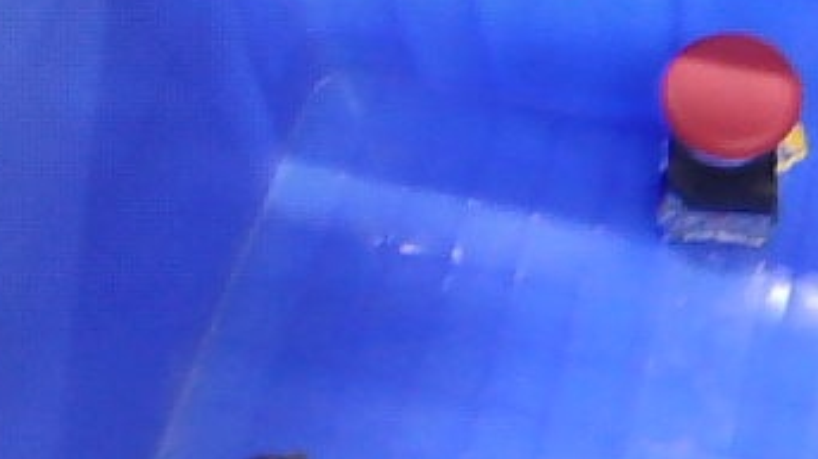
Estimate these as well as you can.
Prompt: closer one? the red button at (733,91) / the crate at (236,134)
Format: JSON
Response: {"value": "red button"}

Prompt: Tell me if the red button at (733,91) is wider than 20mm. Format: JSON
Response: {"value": true}

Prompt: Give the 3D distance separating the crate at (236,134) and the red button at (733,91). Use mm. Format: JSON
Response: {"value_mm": 158}

